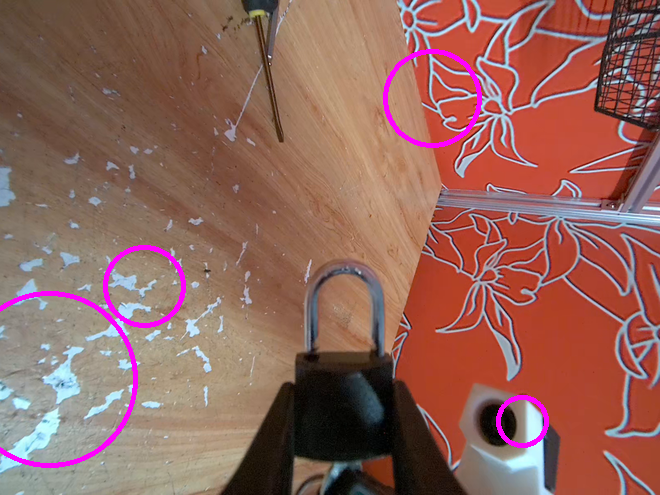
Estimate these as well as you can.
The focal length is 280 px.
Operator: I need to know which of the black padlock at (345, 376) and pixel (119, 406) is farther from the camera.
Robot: Pixel (119, 406)
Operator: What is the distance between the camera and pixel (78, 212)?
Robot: 0.173 m
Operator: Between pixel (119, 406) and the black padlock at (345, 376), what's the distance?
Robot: 0.210 m
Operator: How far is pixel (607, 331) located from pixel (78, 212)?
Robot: 0.799 m
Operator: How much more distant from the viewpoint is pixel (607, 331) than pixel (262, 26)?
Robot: 0.285 m
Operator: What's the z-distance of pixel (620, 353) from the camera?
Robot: 0.505 m
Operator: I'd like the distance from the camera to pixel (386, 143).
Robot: 0.465 m
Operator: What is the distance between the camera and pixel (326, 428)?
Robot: 0.087 m
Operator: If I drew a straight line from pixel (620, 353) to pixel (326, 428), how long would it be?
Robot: 0.700 m
